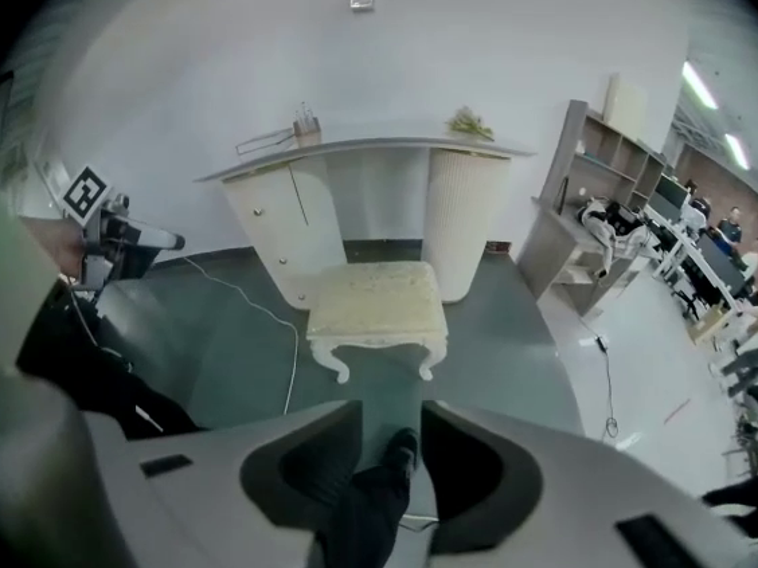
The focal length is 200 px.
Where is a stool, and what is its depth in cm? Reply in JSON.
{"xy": [371, 297], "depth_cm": 53.8}
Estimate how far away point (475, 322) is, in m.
0.99
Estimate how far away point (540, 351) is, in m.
0.87
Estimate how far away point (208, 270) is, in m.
1.29
